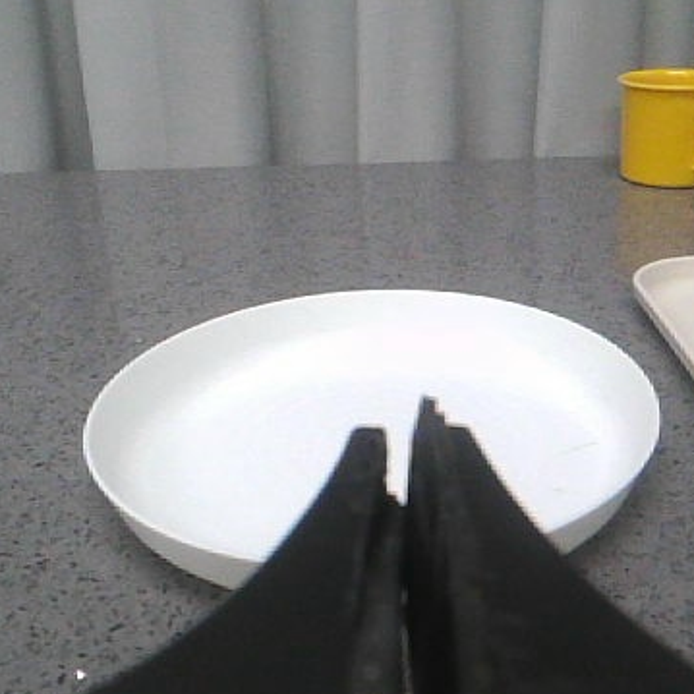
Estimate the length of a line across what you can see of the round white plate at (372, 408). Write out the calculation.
Real size ≈ 18.1 cm
Edges: (86, 461), (659, 399)
Apparent size = √((659 - 86)² + (461 - 399)²) = 576 px
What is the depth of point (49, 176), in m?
0.719
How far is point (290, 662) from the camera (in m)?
0.068
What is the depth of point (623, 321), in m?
0.426
